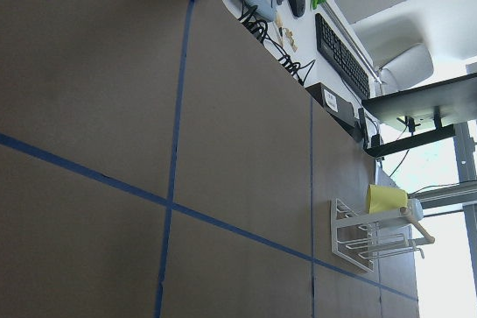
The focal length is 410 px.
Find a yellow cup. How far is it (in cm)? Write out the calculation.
Pixel: (382, 199)
Edge pixels: (367, 198), (407, 198)
Apparent span = 407 - 367 = 40 px
Real span ≈ 8.9 cm
Distance = focal length * real span / apparent span = 410 * 8.9 / 40 = 91.2 cm
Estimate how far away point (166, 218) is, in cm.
52.6
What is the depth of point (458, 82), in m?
1.07
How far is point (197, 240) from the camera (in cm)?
56.6
